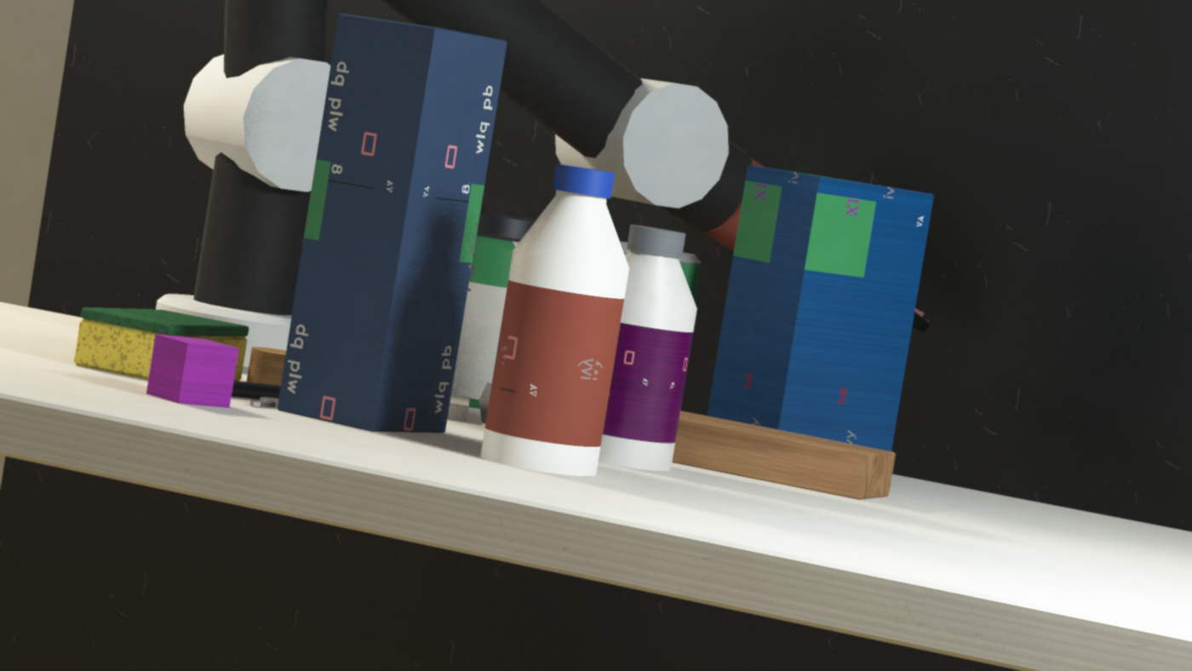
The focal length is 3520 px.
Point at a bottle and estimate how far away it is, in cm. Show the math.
Pixel: (558, 333)
Opposite edges: (537, 470), (585, 168)
Span in pixels = √((585 - 537)² + (470 - 168)²) = 306 px
True span ≈ 15.4 cm
Distance from the camera = focal length · true span / span in pixels = 3520 · 15.4 / 306 = 177.2 cm
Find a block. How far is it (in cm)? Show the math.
Pixel: (782, 457)
Opposite edges: (676, 437), (891, 478)
Span in pixels = √((891 - 676)² + (478 - 437)²) = 219 px
True span ≈ 12.0 cm
Distance from the camera = focal length · true span / span in pixels = 3520 · 12.0 / 219 = 192.9 cm
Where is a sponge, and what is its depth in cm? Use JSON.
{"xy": [134, 338], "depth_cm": 192.9}
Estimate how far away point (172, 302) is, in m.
2.09
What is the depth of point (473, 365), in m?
2.08
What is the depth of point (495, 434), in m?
1.79
